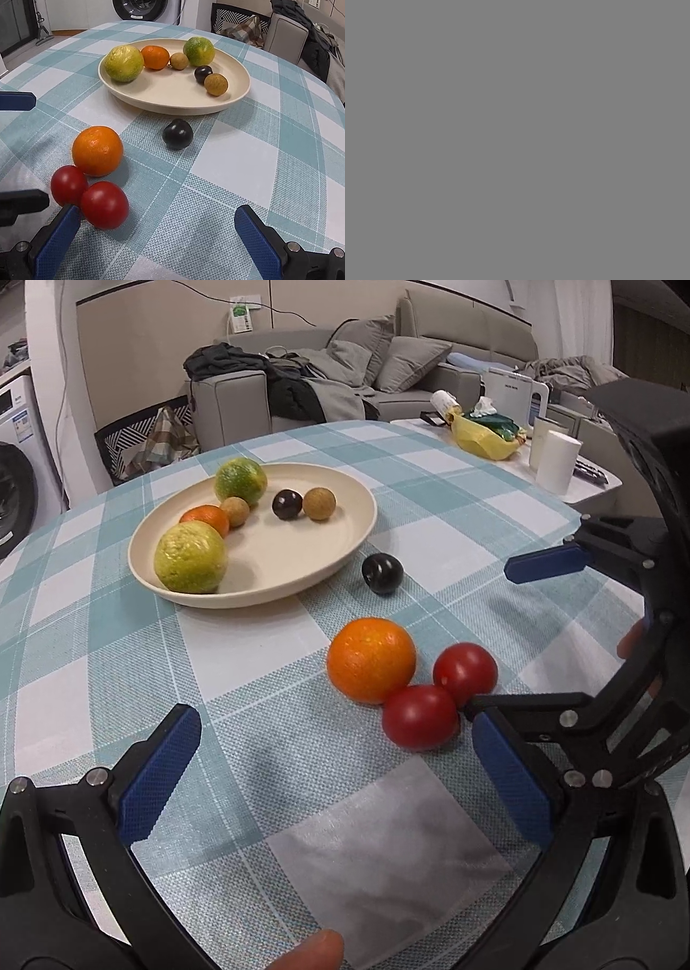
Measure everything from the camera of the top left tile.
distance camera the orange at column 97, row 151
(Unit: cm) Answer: 12.6 centimetres
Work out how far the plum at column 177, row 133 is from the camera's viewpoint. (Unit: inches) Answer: 6.1 inches
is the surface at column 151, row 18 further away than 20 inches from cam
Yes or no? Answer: yes
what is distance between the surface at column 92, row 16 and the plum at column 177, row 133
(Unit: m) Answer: 2.036 metres
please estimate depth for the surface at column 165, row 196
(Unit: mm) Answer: 138 millimetres
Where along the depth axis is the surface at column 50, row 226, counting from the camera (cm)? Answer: 7.0 centimetres
